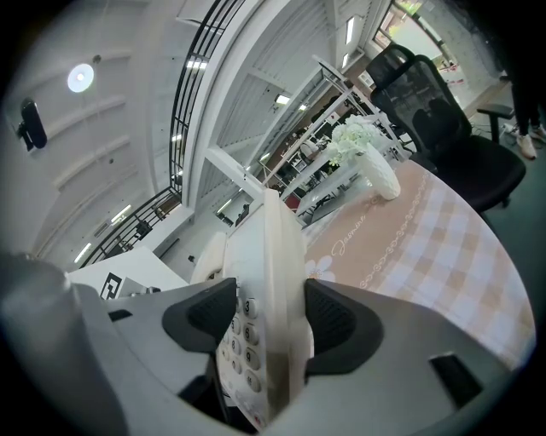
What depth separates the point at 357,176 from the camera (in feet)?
7.494

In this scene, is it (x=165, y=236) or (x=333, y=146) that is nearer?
(x=333, y=146)

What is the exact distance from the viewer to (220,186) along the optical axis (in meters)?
4.899

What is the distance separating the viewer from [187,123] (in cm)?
202.9

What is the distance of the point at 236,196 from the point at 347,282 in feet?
19.119

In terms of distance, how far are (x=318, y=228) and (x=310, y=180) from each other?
2.770 metres

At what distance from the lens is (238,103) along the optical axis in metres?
1.965

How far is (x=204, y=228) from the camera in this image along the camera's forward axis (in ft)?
15.098

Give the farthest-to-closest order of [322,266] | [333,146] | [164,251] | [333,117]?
[333,117] > [164,251] > [322,266] > [333,146]

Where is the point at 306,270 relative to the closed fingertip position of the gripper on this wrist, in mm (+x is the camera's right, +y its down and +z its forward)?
(134, 146, 330)

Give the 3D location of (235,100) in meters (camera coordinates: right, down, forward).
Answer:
(-0.658, -2.121, 1.849)

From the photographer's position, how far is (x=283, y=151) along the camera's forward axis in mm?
6079

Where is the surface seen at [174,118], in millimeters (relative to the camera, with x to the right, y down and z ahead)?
(-2122, -2123, 1992)

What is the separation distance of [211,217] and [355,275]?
5.391 metres

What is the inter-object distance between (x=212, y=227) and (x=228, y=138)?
3370mm

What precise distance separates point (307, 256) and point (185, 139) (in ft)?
11.176

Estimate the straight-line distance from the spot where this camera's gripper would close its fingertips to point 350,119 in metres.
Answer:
0.386

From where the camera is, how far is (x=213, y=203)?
16.438 feet

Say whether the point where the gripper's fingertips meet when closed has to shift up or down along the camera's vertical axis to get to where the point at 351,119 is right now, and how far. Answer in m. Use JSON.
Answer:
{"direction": "up", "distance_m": 0.293}

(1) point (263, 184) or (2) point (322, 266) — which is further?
(1) point (263, 184)

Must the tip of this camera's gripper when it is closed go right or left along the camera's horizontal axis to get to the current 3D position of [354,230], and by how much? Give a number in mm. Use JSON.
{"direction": "right", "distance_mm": 276}

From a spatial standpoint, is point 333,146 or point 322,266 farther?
point 322,266

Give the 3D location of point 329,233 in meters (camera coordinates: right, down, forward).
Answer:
(0.229, 0.071, 0.478)

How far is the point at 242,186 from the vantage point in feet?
7.418

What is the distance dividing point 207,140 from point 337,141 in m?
2.336

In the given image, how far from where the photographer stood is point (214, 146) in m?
2.099

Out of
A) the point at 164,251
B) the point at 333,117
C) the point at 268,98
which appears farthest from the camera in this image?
the point at 333,117
